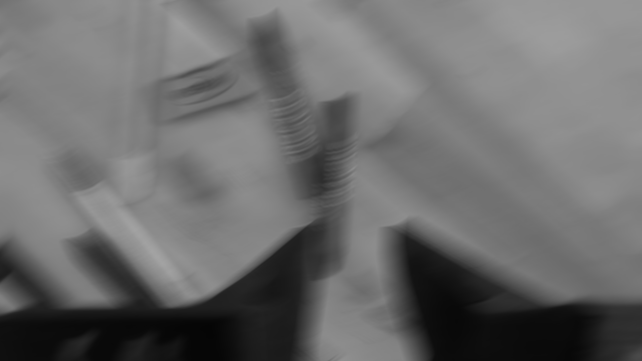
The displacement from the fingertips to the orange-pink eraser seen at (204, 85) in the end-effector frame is 7.0 centimetres left, 4.3 centimetres up and 6.9 centimetres forward.
